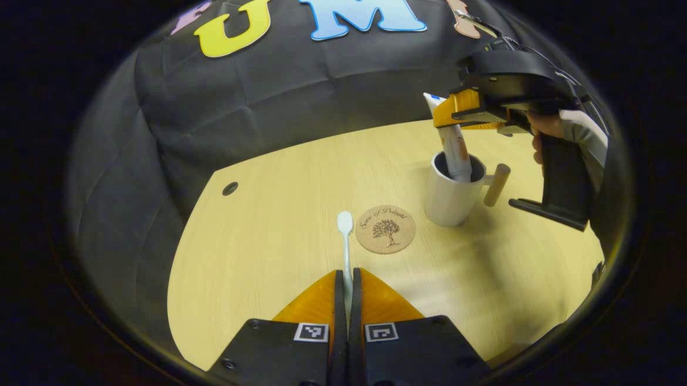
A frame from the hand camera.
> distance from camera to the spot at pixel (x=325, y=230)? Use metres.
0.307 metres
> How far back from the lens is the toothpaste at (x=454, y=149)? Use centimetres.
20.4 centimetres
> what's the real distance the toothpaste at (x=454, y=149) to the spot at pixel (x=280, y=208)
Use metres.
0.330 metres
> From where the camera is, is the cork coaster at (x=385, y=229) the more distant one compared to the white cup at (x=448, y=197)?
yes
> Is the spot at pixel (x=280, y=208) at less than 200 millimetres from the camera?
no
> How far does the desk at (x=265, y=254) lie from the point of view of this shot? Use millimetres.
287 millimetres
